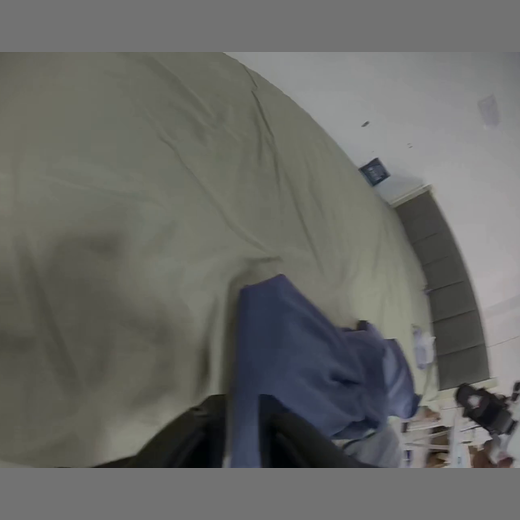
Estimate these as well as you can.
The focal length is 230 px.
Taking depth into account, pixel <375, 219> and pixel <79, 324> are 0.874 m apart.
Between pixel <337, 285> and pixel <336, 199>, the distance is 0.267 m.
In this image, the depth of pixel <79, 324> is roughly 0.111 m.
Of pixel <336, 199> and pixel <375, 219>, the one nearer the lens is pixel <336, 199>.
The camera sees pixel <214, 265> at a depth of 0.205 m.
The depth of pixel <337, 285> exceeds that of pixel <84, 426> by 0.275 m.
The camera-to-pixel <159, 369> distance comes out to 0.135 m.
